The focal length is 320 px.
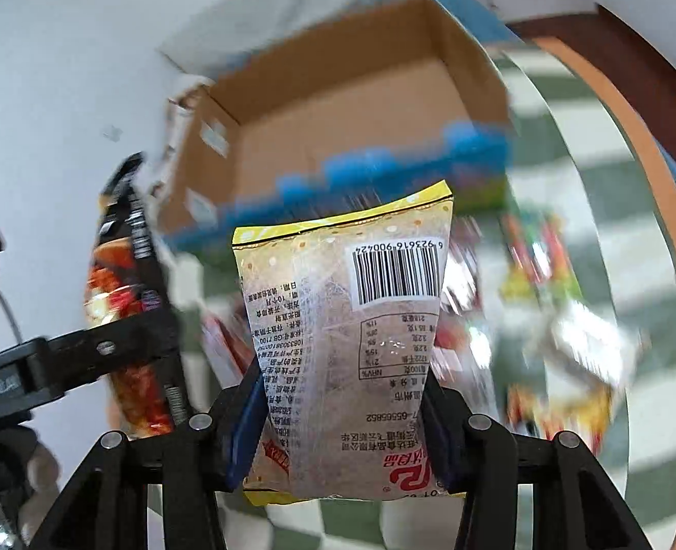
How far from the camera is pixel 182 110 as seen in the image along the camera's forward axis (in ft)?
4.11

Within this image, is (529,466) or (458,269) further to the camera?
(458,269)

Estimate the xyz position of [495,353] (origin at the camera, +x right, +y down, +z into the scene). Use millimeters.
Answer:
(127, 63, 227)

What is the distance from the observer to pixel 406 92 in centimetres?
33.3

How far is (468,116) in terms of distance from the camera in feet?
0.96

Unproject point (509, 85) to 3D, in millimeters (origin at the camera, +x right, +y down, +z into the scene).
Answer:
(190, -210, 266)

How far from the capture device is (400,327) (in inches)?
3.37

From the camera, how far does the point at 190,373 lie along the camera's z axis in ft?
1.18

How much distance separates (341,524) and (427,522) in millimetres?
88

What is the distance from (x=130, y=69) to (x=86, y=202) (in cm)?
82.9

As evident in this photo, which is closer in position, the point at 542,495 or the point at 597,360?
the point at 542,495

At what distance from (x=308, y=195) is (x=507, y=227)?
0.553 feet

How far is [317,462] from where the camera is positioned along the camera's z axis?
3.53 inches

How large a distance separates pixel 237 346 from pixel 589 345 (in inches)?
13.65

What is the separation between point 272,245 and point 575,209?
0.26 meters

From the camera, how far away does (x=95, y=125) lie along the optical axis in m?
0.96

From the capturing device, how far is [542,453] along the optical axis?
0.06 meters

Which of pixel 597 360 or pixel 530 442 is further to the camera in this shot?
pixel 597 360

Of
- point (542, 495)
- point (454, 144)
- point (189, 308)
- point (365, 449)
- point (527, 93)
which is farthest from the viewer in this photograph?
point (189, 308)

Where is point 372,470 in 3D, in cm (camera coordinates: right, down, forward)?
(1.1, 6.2, 8.6)

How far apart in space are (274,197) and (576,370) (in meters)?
0.28

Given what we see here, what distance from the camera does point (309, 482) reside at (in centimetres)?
9.0

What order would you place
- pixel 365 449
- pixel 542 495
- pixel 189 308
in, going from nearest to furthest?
1. pixel 542 495
2. pixel 365 449
3. pixel 189 308
